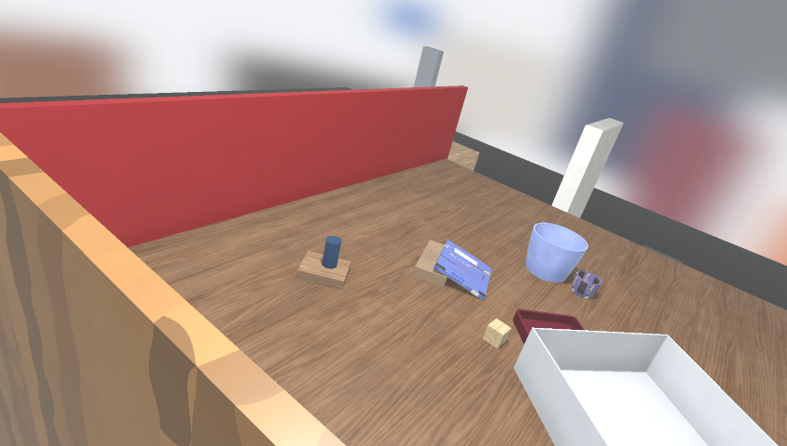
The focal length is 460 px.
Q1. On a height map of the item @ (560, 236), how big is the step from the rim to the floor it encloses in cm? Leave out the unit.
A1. 9.0

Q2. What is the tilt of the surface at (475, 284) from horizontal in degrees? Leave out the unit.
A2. 15

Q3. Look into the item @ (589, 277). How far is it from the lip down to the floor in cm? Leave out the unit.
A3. 3.8

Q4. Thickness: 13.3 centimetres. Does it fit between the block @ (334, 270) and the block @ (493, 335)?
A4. yes

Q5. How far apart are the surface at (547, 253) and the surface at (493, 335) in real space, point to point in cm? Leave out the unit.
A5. 29.1

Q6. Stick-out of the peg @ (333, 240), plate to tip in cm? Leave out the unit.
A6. 5.3

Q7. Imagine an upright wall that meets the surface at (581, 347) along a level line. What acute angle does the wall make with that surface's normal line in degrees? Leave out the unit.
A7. 90

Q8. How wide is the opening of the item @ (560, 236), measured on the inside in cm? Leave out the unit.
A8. 11.6

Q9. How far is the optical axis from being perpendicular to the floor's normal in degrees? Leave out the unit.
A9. 27

